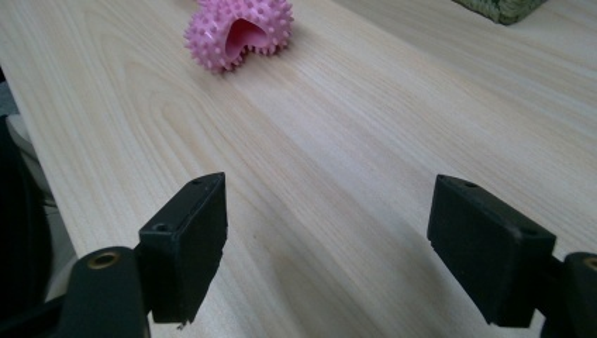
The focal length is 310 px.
Camera distance of the spot at pixel [593, 188], in millimeters? 113 millimeters
Do you think the spot at pixel [254, 324] or the spot at pixel [103, 117] is closer to the camera? The spot at pixel [254, 324]
What depth would a depth sensor at the camera report for the spot at pixel [38, 254], in millimeters? 222 millimeters
the spot at pixel [289, 203] further than 200 millimeters from cam No
How much distance lies between the spot at pixel [103, 117] and the spot at pixel [38, 254], point to point, in millimeters? 129 millimeters
Depth-wise, which is further back, the spot at pixel [297, 120] or the spot at pixel [187, 213]? The spot at pixel [297, 120]
